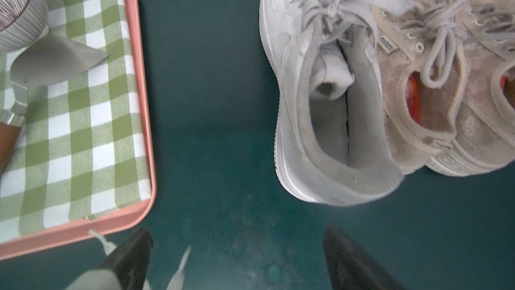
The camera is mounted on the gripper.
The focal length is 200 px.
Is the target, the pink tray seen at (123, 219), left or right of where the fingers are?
left
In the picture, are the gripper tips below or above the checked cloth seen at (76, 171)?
Below
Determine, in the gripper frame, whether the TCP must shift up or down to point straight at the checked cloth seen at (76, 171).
down
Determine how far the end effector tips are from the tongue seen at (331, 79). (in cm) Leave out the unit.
13.4
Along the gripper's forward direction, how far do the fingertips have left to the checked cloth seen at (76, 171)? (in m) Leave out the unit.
0.114
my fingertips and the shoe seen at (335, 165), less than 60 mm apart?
No
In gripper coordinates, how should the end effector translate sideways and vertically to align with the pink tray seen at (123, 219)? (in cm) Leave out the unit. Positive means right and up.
(-11.5, -9.2)
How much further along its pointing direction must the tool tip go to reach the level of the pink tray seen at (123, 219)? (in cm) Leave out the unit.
8.6
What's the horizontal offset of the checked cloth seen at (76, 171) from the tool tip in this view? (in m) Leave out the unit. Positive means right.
-0.172
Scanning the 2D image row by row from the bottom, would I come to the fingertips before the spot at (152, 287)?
No
